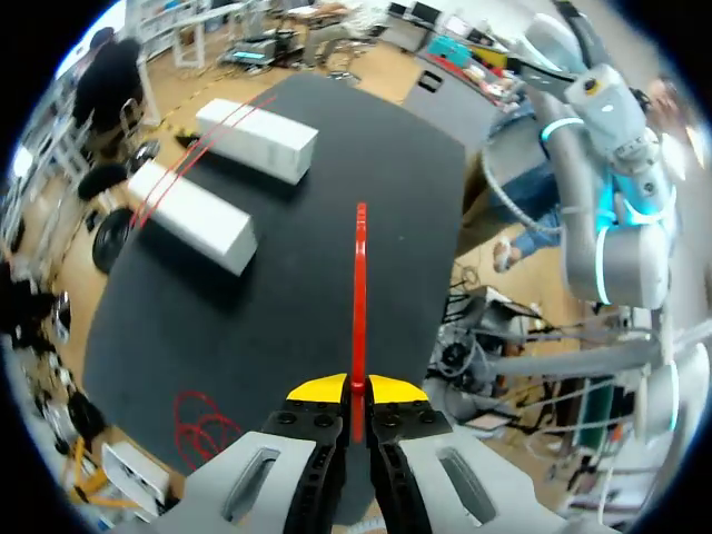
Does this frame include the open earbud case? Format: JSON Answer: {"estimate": false}
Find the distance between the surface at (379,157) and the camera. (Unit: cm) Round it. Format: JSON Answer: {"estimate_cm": 56}
